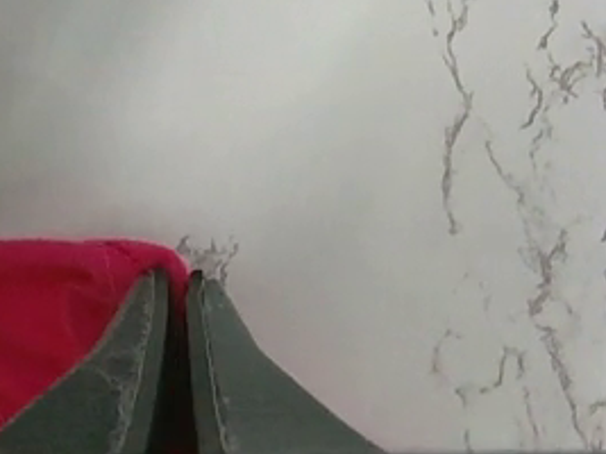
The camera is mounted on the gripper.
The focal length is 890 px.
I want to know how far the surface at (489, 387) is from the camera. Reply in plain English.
The camera depth at the surface at (489, 387) is 7.2 inches.
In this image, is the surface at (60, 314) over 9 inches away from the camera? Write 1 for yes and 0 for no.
0
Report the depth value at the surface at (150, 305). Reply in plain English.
From where the picture was taken, the surface at (150, 305) is about 5.1 inches away.
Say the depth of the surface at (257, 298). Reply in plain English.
Judging by eye, the surface at (257, 298) is 6.9 inches from the camera.
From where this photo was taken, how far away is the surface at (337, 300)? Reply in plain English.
Measured from the camera, the surface at (337, 300) is 7.1 inches away.
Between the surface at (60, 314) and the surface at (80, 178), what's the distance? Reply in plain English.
The actual distance between the surface at (60, 314) and the surface at (80, 178) is close to 1.2 inches.
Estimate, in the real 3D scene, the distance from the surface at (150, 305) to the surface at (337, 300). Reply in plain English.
Going straight from the surface at (150, 305) to the surface at (337, 300) covers 2.3 inches.
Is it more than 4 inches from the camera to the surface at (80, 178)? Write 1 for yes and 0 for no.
1
